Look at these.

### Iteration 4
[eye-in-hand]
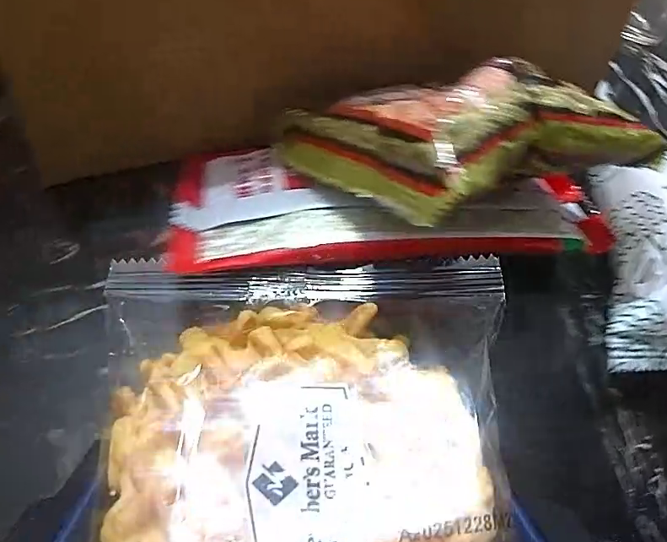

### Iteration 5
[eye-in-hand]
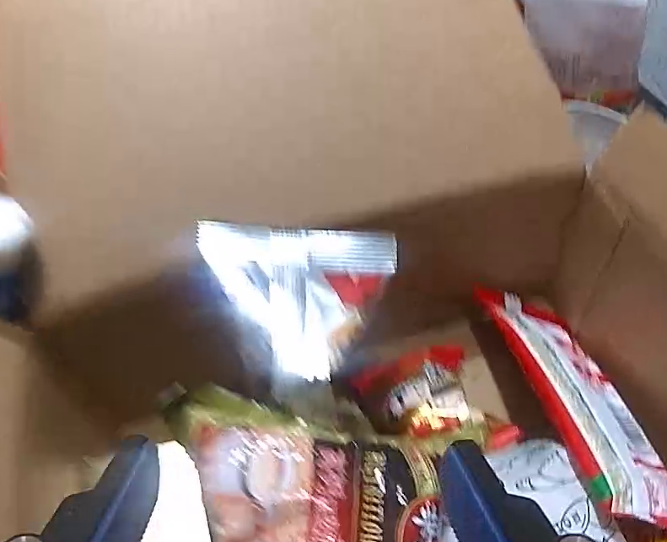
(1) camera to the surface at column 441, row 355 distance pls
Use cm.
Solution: 21.8
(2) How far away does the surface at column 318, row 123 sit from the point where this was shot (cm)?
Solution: 18.7
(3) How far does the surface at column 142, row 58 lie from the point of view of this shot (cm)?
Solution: 18.2
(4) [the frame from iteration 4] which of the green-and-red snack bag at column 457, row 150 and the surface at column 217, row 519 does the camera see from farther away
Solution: green-and-red snack bag at column 457, row 150
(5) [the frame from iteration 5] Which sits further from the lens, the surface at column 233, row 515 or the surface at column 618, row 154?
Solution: surface at column 618, row 154
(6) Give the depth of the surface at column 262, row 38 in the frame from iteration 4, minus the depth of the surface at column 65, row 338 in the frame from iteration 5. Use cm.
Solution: -3.6
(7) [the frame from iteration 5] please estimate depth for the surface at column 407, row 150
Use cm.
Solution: 19.0
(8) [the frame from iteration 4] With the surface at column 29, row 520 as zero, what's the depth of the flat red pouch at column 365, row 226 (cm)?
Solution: 6.6
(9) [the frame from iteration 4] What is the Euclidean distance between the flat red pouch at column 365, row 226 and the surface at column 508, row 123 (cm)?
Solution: 4.7
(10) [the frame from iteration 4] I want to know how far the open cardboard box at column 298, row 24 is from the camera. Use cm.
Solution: 13.8
